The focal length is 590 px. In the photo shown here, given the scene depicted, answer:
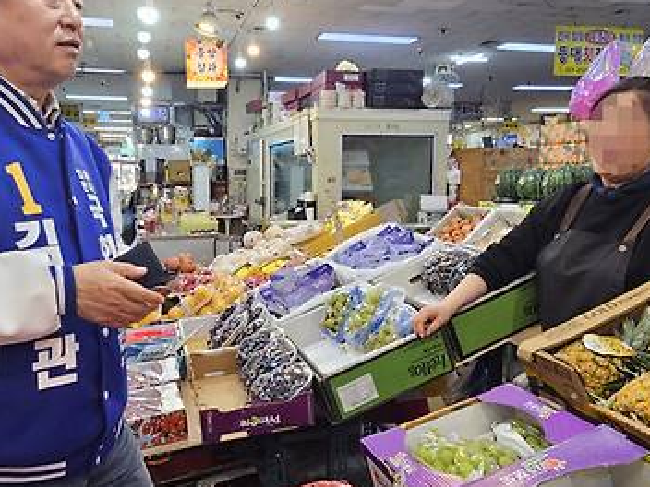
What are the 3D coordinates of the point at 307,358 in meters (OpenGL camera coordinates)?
(-0.08, -0.46, -2.38)

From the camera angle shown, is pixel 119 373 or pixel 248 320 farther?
pixel 248 320

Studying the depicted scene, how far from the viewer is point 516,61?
1351 centimetres

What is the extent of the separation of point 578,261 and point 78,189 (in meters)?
1.56

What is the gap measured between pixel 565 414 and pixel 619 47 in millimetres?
3014

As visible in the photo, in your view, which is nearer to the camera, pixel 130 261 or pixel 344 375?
pixel 130 261

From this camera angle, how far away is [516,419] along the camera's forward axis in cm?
150

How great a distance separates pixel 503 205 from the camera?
372cm

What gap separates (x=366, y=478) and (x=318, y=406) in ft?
1.46

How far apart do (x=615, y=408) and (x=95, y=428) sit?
3.76ft

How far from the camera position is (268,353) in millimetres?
2310

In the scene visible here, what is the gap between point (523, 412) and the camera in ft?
4.77

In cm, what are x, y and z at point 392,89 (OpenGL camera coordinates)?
(65, 154, -600)

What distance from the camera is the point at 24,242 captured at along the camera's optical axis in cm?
113

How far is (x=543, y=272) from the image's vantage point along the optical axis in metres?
2.12

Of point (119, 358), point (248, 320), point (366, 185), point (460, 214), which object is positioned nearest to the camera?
point (119, 358)

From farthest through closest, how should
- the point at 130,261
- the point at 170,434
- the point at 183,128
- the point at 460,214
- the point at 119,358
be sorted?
the point at 183,128 → the point at 460,214 → the point at 170,434 → the point at 119,358 → the point at 130,261

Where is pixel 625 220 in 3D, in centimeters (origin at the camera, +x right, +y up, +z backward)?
(93, 7, -195)

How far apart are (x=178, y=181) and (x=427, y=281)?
298 inches

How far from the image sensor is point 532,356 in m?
1.56

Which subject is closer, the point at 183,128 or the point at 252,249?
the point at 252,249

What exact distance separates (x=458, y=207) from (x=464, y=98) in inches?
597

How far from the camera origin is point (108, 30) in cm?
986
